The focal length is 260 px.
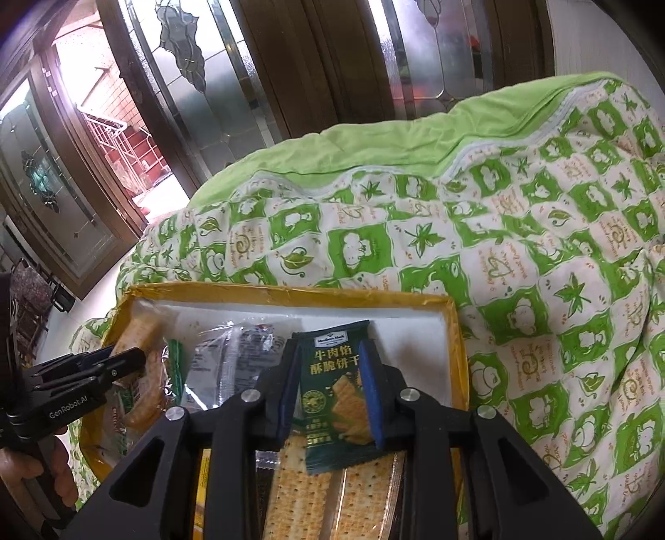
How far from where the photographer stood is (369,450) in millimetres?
108

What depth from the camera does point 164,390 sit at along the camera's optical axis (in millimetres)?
144

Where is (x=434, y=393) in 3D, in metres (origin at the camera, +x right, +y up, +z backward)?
(0.063, -0.070, -0.135)

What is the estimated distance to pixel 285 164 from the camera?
340mm

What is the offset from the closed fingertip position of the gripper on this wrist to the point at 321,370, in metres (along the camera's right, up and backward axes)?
(-0.007, -0.017, -0.015)

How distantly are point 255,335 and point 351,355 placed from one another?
6.2 cm

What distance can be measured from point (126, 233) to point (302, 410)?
78.50 inches

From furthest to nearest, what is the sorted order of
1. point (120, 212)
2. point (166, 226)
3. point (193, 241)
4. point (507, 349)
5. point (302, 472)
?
point (120, 212)
point (166, 226)
point (193, 241)
point (507, 349)
point (302, 472)

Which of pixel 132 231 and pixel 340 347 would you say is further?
pixel 132 231

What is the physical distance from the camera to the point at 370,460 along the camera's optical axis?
10.5cm

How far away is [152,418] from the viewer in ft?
0.43

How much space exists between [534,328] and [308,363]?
147 mm

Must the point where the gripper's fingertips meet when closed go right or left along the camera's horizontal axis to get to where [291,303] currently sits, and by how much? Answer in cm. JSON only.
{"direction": "left", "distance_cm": 2.8}

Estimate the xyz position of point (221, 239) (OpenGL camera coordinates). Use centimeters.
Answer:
(-10.2, 3.7, -22.1)

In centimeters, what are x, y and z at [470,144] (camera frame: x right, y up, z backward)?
(15.8, 15.2, -22.8)

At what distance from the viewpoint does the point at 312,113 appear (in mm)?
743

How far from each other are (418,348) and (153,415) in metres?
0.19

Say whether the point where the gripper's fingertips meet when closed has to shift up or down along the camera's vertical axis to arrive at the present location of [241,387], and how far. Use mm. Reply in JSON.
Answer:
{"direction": "down", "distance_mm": 25}

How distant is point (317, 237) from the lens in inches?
7.24

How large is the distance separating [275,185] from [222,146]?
88.4 cm

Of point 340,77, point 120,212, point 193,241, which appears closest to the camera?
point 193,241

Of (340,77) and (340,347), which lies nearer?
(340,347)

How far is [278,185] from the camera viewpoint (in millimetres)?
276

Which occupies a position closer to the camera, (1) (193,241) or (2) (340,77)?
(1) (193,241)

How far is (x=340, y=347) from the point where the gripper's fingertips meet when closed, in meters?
0.03

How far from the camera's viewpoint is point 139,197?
249.7cm

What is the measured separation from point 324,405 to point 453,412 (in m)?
0.08
